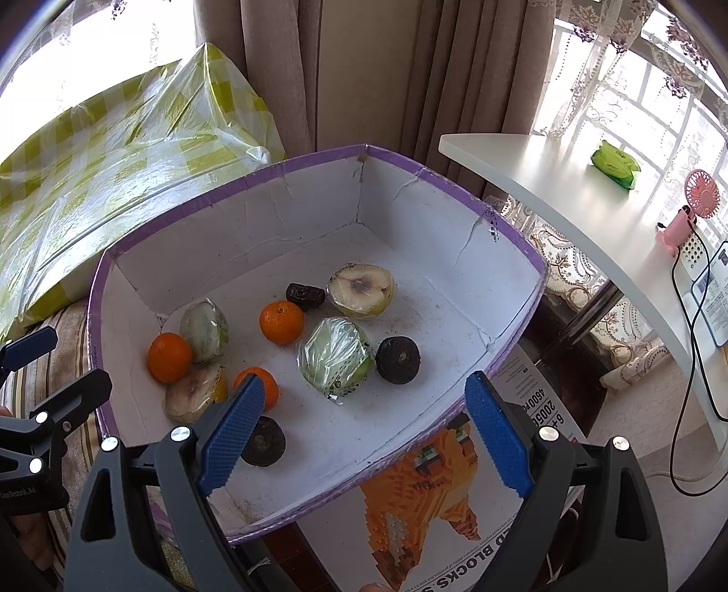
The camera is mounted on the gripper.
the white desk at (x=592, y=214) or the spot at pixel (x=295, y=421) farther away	white desk at (x=592, y=214)
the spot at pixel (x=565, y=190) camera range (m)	0.28
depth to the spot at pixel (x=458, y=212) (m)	0.26
